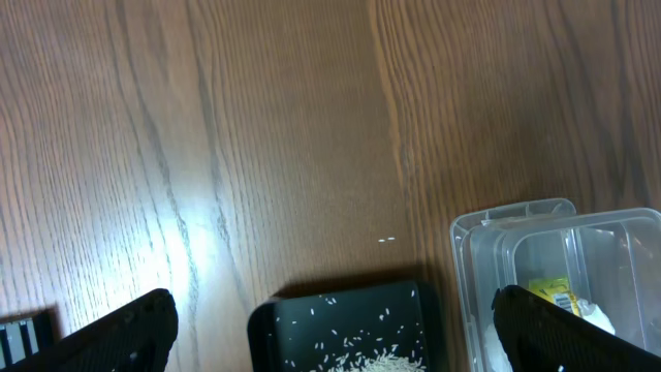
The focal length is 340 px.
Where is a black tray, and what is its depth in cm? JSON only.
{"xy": [349, 310], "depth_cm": 36.2}
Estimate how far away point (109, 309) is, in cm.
35.3
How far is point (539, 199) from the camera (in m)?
0.37
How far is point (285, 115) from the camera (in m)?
0.36
